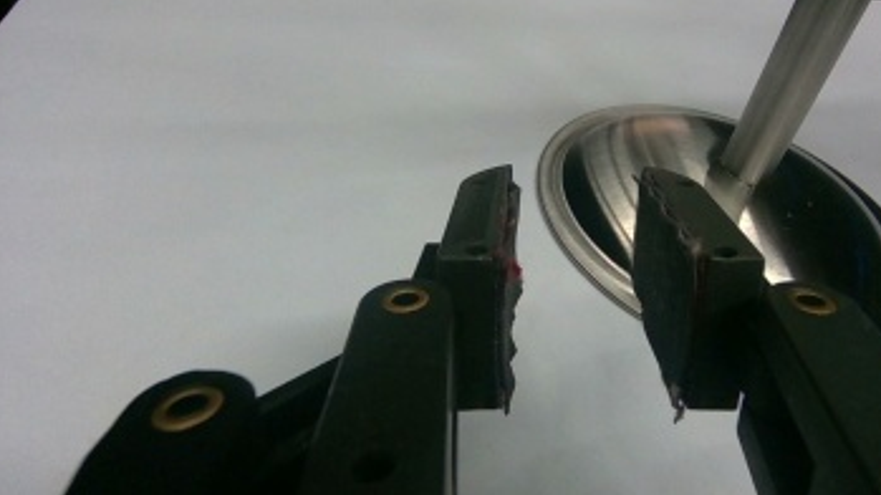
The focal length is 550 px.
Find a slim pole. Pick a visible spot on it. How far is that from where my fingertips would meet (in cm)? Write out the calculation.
Where the fingertips would meet: at (574, 207), depth ≈ 11.2 cm
Slim pole: at (811, 34), depth ≈ 16.7 cm
Forward = object depth − fingertip depth = 16.7 − 11.2 = 5.5 cm
Right of the fingertips ≈ 7.8 cm
Down from the fingertips ≈ -5.2 cm
Total distance = √(forward² + right² + down²) = √(5.5² + 7.8² + (-5.2)²) = 10.9 cm
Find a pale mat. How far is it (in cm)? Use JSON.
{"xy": [241, 147], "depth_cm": 19.9}
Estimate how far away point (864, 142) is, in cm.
28.2
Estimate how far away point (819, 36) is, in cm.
16.6
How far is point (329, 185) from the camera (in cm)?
19.1
